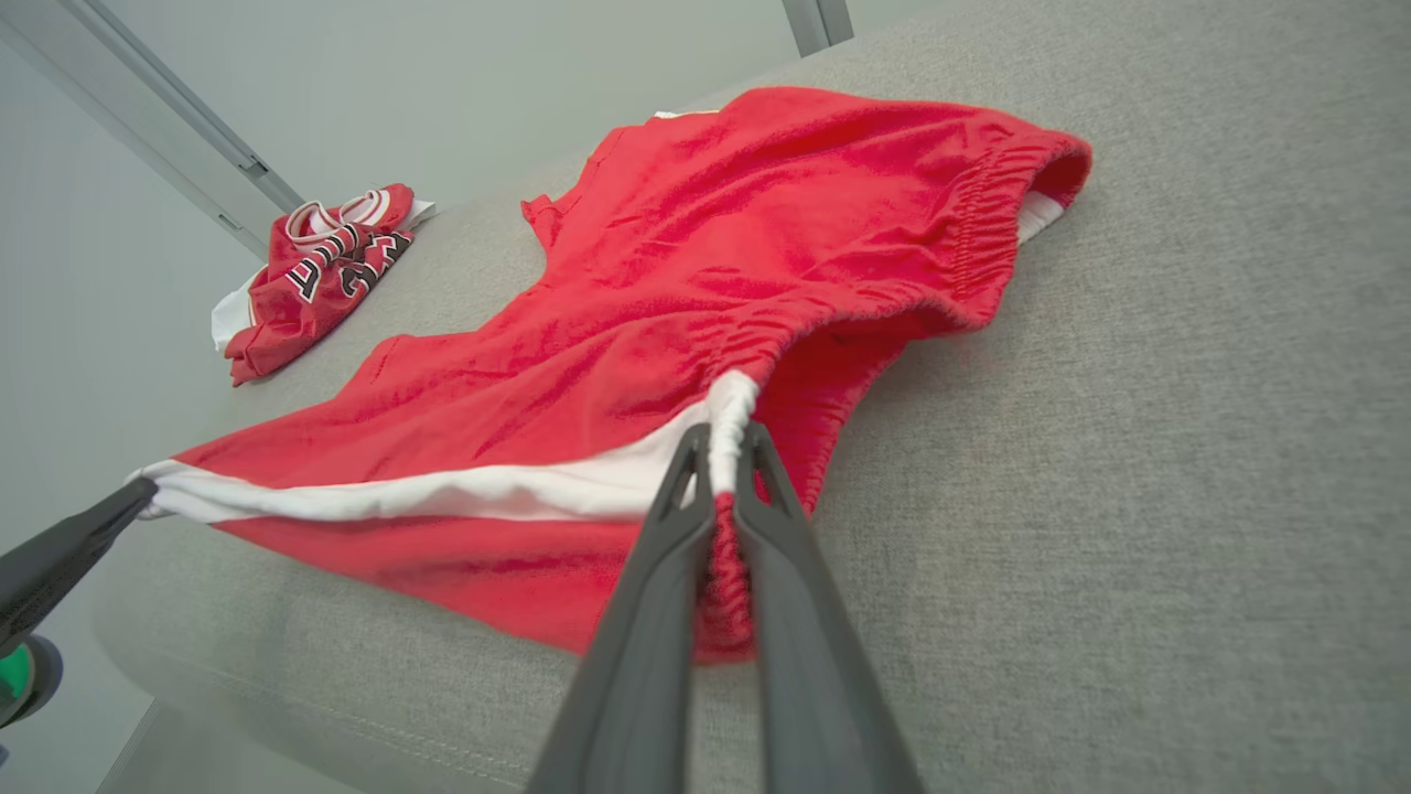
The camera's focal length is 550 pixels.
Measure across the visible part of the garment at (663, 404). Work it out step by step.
True span ≈ 24.5 cm
Endpoints: (405, 591), (1045, 130)
Apparent span = √((1045 - 405)² + (591 - 130)²) = 789 px
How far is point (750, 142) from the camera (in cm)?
23.8
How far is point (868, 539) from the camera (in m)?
0.15
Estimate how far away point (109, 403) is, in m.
0.74
